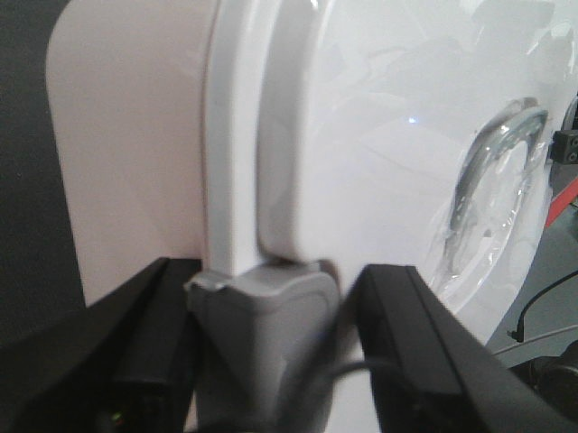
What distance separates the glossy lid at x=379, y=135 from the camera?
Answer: In this image, the depth of the glossy lid at x=379, y=135 is roughly 11.1 centimeters.
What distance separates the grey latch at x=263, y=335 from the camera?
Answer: In this image, the depth of the grey latch at x=263, y=335 is roughly 8.5 centimeters.
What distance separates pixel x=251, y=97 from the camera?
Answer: In this image, the depth of pixel x=251, y=97 is roughly 8.2 centimeters.
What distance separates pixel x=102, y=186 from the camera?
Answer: In this image, the depth of pixel x=102, y=186 is roughly 11.4 centimeters.
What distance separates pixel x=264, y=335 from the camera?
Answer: In this image, the depth of pixel x=264, y=335 is roughly 8.5 centimeters.
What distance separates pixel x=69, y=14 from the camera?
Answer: In this image, the depth of pixel x=69, y=14 is roughly 10.5 centimeters.
